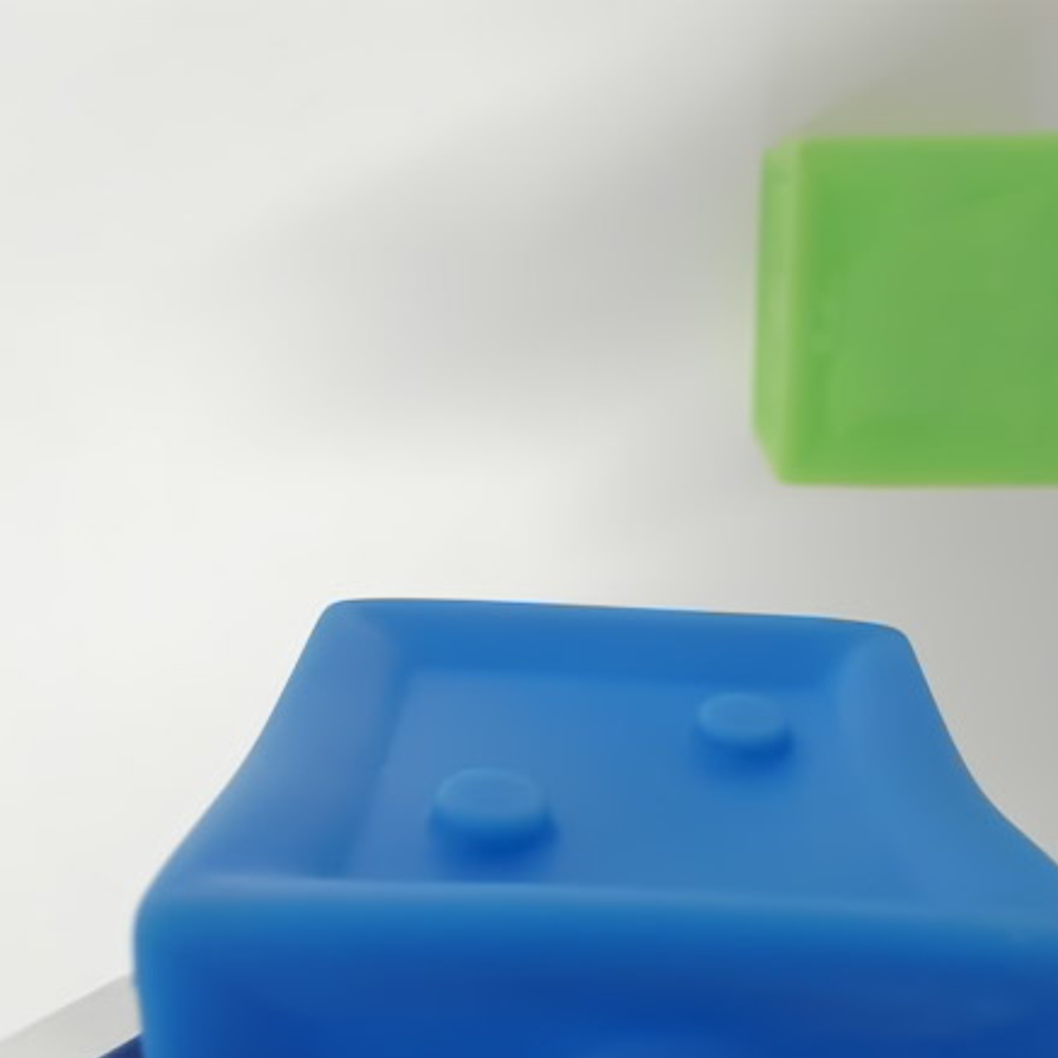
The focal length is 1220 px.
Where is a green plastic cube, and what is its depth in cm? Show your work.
Position in the image: (945, 311)
Edges: (950, 136), (950, 485)
Size in the image = 485 - 136 = 349 px
True size ≈ 5.4 cm
Depth = focal length * true size / size in the image = 1220 * 5.4 / 349 = 18.9 cm
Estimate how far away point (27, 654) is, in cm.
26.7
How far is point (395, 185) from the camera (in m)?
0.24
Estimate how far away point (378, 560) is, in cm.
26.0
